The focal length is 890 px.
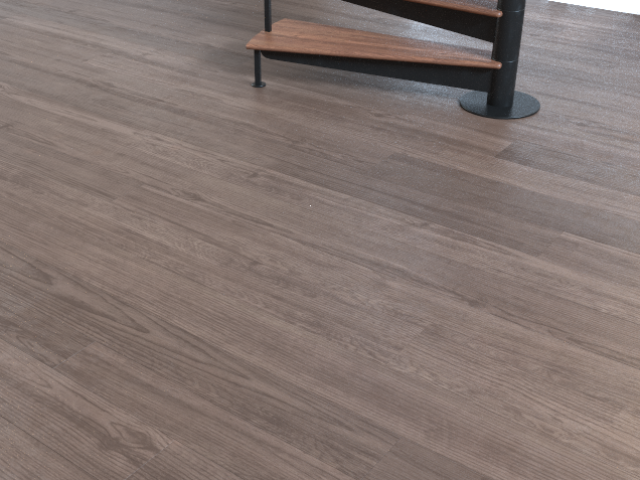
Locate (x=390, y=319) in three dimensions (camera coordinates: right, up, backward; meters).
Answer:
(0.18, -0.20, -2.24)

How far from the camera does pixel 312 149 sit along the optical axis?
123 inches

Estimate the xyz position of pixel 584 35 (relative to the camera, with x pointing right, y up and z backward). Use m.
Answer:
(1.21, 0.94, -4.21)

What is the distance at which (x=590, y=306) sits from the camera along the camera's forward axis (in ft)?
7.55

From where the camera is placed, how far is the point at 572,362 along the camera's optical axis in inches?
82.7

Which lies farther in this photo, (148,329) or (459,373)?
(148,329)

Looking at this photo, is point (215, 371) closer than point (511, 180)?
Yes

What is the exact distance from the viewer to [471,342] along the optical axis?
2.16 metres

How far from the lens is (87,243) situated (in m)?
2.55

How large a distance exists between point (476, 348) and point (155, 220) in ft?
3.49

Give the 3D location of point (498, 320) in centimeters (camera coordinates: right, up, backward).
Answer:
(44, -20, -224)

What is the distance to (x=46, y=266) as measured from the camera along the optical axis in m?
2.44

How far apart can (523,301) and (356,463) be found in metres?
0.74

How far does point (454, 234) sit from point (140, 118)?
138cm

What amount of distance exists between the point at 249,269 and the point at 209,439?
2.20 feet

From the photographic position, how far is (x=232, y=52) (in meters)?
4.02

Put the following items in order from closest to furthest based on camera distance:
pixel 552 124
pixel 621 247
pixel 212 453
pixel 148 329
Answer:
pixel 212 453, pixel 148 329, pixel 621 247, pixel 552 124

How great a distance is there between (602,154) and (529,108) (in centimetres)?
43

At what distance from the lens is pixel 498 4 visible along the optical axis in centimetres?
328

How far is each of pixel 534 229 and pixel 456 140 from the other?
2.14 feet

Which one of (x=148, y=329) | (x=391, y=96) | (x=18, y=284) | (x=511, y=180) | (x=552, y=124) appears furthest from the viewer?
(x=391, y=96)

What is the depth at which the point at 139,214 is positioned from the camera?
2701 millimetres

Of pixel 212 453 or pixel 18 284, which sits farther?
pixel 18 284
